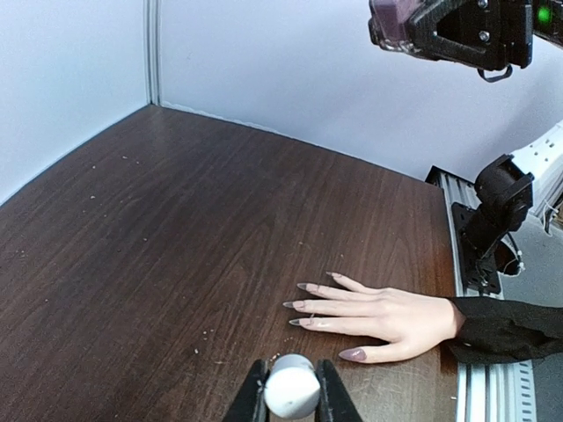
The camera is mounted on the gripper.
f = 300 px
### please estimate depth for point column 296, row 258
It's 36.2 cm away.

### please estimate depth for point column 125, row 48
It's 52.3 cm away.

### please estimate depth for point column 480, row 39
It's 13.3 cm away.

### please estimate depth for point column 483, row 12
It's 12.2 cm away.

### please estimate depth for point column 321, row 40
It's 49.6 cm away.

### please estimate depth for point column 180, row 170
It's 45.7 cm away.

